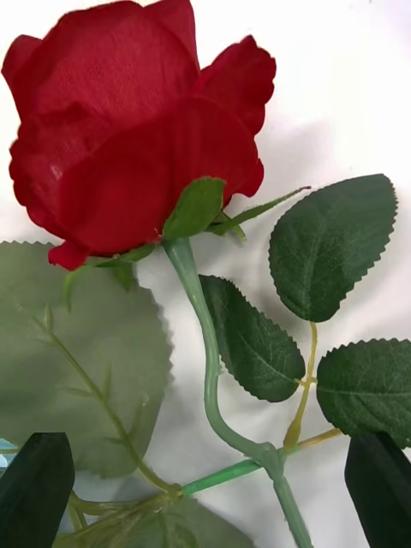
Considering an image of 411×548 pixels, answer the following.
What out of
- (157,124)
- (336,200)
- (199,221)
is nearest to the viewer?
(157,124)

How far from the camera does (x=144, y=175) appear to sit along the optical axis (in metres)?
0.084

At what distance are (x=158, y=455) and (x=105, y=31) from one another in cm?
15.3

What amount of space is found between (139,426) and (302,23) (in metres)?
0.186

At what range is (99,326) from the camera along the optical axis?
5.45 inches

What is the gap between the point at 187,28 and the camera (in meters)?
0.091

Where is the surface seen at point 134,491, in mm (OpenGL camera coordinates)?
(-29, -94, -145)

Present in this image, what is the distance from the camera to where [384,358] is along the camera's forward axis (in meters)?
0.097

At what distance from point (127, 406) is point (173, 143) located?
106mm

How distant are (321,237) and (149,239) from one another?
62 mm

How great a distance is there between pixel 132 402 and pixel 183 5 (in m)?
0.138

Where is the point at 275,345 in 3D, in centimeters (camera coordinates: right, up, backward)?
(2.6, -2.5, -11.8)

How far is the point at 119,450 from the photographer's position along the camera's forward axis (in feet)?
0.446

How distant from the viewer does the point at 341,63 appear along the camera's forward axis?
143mm

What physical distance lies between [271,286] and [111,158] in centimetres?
8.9

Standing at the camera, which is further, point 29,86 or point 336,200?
point 336,200

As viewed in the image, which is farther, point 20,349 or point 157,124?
point 20,349

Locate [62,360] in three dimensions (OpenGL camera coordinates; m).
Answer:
(-0.054, -0.034, -0.132)

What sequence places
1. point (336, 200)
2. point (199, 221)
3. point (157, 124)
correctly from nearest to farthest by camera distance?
point (157, 124) < point (199, 221) < point (336, 200)

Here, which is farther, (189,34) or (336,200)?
(336,200)

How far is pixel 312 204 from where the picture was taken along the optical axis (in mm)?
133

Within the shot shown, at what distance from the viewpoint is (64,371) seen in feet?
0.433

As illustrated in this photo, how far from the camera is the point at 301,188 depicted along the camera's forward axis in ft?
0.453
